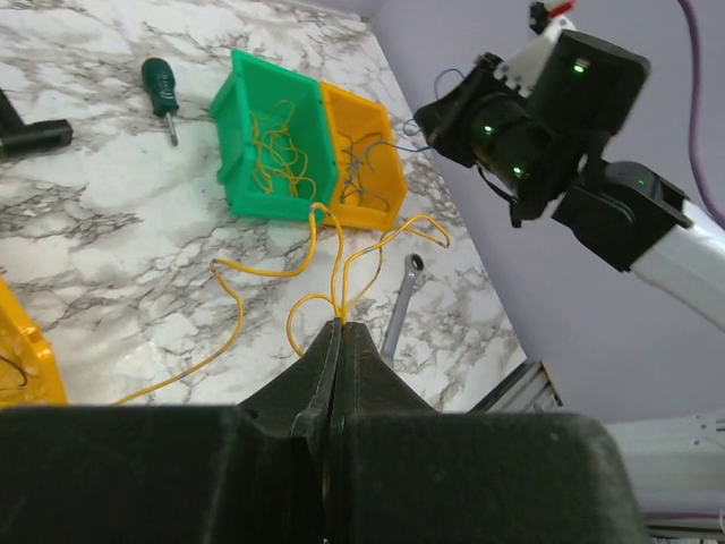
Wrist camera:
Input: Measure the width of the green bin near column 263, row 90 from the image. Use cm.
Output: 13 cm
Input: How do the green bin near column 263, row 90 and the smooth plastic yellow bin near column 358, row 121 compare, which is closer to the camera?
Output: the green bin
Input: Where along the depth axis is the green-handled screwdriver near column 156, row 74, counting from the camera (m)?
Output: 0.48 m
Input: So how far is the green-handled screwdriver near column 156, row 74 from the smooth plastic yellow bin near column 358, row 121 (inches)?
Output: 11 in
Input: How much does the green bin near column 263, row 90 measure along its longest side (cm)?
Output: 19 cm
